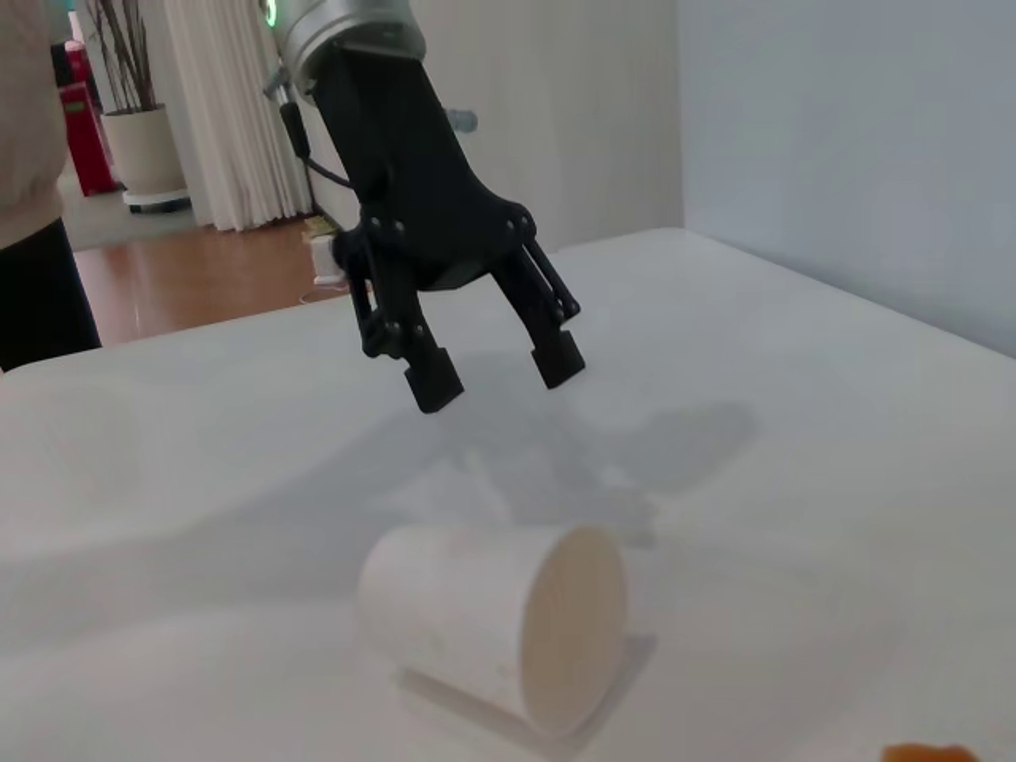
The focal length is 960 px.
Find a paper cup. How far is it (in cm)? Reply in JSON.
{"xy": [500, 621], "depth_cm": 31.1}
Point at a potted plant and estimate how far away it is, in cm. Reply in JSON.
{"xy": [134, 113], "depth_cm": 373.0}
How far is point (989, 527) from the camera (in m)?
0.429
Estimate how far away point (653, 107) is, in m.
1.142
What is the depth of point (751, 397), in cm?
56.9
